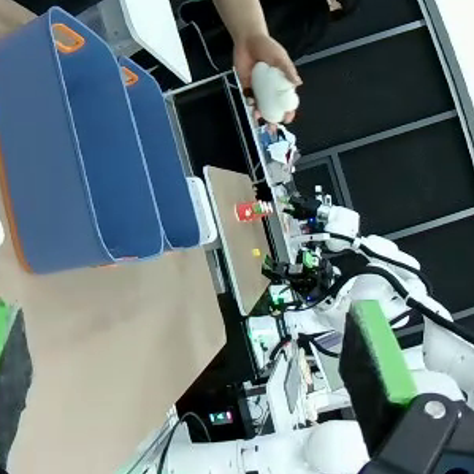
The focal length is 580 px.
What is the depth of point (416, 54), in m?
4.648
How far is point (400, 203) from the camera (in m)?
4.831
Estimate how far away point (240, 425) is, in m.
2.714
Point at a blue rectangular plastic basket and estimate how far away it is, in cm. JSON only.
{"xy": [80, 202], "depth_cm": 52.9}
